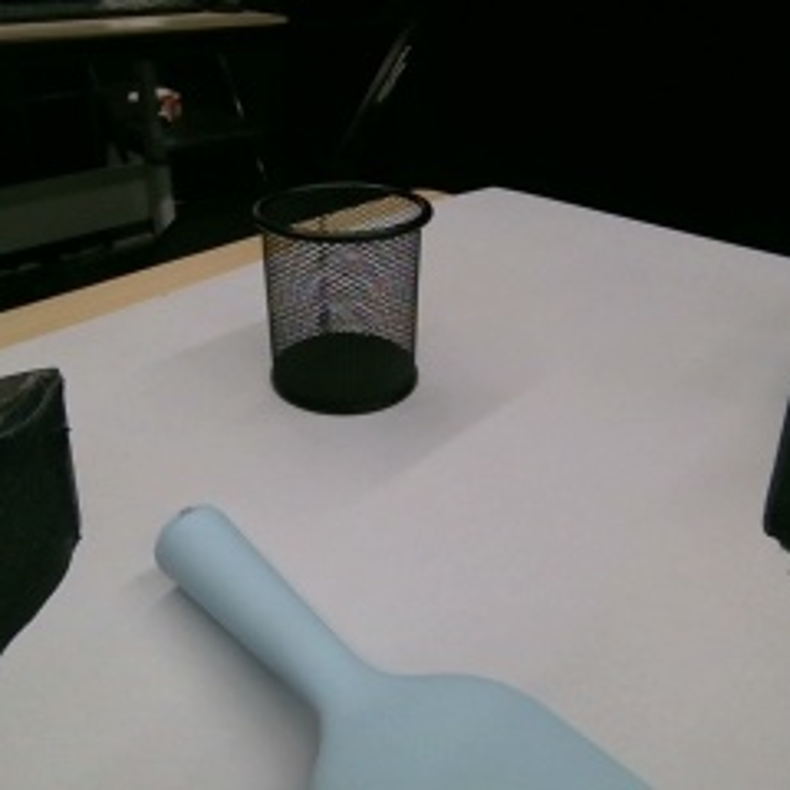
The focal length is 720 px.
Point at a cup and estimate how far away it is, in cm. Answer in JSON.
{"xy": [347, 297], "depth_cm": 34.5}
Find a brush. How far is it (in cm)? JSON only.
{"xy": [370, 692], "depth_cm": 19.4}
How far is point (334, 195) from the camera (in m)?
0.391
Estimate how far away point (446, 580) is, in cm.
27.9
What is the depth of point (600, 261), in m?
0.571
